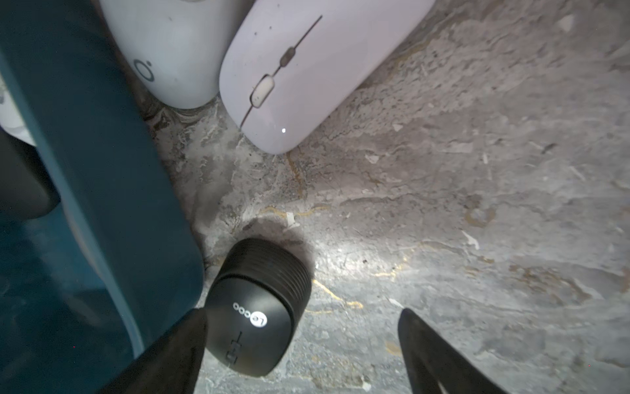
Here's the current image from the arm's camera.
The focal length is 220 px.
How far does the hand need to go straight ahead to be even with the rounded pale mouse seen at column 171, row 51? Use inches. 2.3 in
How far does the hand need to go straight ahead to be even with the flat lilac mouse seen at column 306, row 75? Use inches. 1.9 in
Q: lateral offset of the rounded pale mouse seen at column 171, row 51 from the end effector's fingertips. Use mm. left: 64 mm
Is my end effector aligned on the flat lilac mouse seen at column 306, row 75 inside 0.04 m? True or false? false
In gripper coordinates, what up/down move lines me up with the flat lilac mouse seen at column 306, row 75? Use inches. up: 3.5 in
